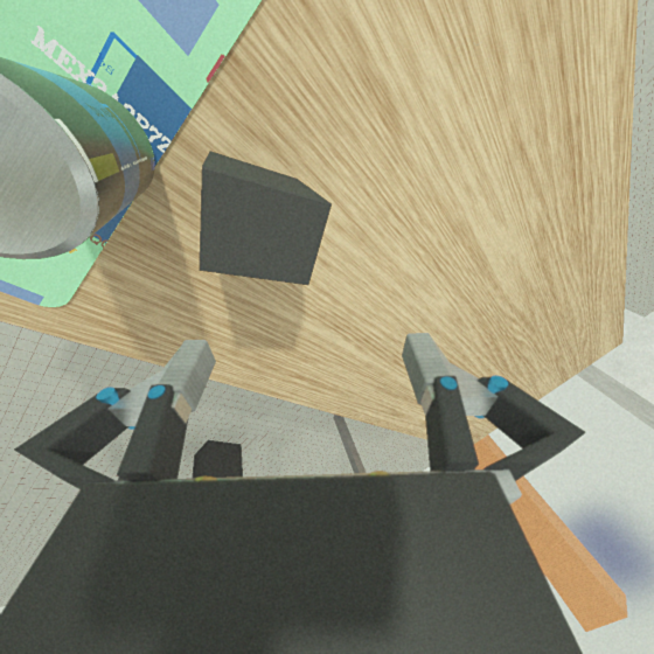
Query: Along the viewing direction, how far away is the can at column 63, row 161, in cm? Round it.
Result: About 9 cm
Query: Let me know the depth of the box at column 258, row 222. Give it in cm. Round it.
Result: About 14 cm
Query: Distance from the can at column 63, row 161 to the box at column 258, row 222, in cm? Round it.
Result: About 8 cm
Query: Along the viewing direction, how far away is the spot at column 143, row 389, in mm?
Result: About 79 mm
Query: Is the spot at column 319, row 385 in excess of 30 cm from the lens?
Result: Yes
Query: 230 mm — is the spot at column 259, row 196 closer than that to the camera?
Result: Yes
